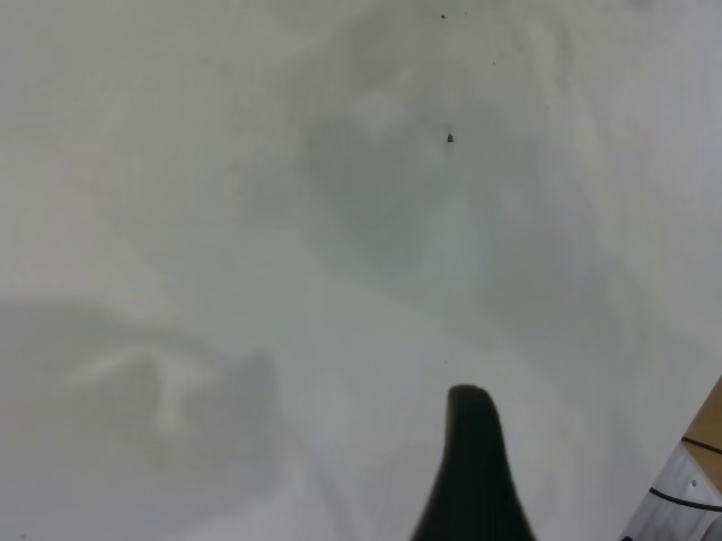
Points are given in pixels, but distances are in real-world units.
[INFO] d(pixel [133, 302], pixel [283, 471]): 10 centimetres
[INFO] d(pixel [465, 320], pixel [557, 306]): 6 centimetres
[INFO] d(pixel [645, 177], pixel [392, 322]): 20 centimetres
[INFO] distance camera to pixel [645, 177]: 44 centimetres
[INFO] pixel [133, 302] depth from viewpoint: 29 centimetres
